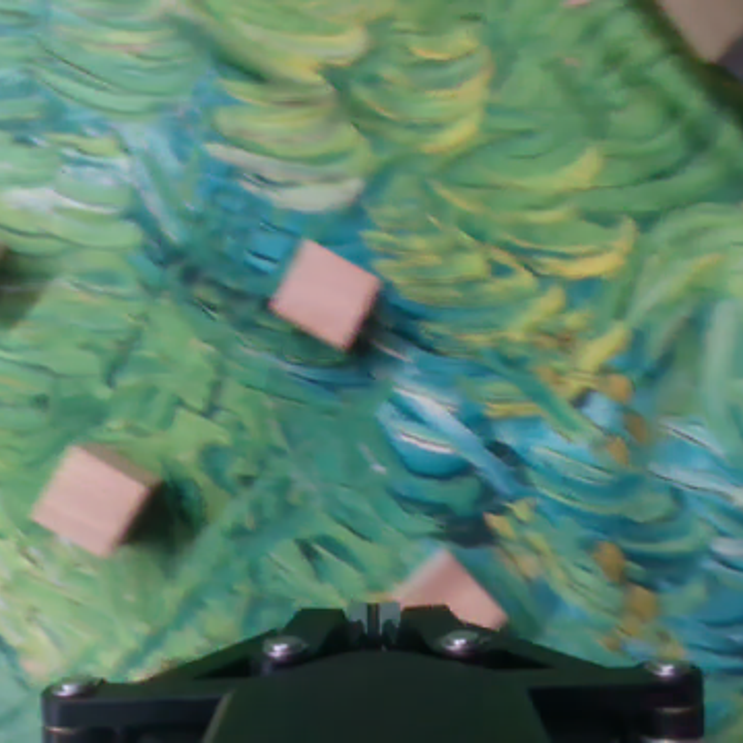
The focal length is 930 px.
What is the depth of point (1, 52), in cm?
36.6
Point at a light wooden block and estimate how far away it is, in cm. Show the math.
Pixel: (98, 492)
Edges: (71, 540), (118, 457)
Apparent span = sqrt((118 - 71)**2 + (540 - 457)**2) = 95 px
Actual span ~ 3.3 cm
Distance from the camera = focal length * actual span / apparent span = 930 * 3.3 / 95 = 32.3 cm
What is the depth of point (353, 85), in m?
0.37
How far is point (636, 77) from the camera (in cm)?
37.3
